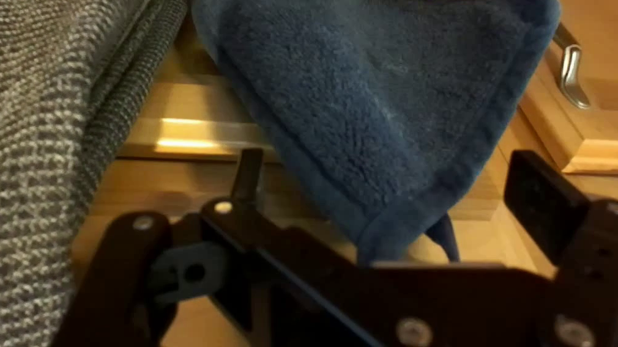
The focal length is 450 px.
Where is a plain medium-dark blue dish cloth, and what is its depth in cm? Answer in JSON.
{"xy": [362, 91], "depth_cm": 18.9}
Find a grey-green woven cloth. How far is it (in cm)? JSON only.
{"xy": [30, 121], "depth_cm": 13.1}
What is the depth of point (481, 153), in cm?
18.0
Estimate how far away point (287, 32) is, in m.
0.20
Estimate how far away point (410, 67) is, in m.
0.24
